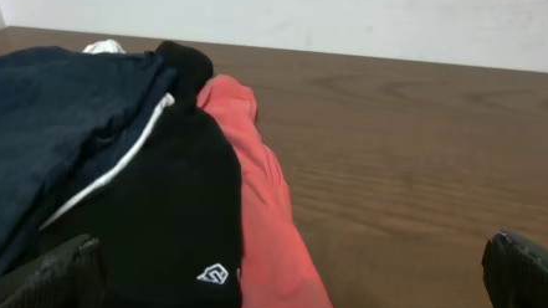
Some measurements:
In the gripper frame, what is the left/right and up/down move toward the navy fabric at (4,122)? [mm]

The sideways and vertical offset from the gripper's axis to the navy fabric at (4,122) is 259 millimetres to the left and 92 millimetres down.

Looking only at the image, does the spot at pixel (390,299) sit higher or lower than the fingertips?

The spot at pixel (390,299) is lower in the image.

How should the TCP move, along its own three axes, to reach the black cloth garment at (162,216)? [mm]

The fingertips will meet the black cloth garment at (162,216) after a gripper-frame move of 99 millimetres to the left, 128 millimetres down and 161 millimetres forward.

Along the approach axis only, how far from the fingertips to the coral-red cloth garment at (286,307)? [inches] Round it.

The approach depth from the fingertips to the coral-red cloth garment at (286,307) is about 4 inches.

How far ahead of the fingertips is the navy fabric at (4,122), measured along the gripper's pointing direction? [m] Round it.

In the gripper's forward direction, the gap from the tips to the navy fabric at (4,122) measures 0.24 metres.

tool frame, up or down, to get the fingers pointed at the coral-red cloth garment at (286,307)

In the gripper frame, the vertical direction toward the coral-red cloth garment at (286,307) is down.

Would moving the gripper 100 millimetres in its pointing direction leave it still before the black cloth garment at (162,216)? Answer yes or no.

Yes

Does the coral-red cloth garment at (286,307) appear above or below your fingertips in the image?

In the image, the coral-red cloth garment at (286,307) is below the fingertips.

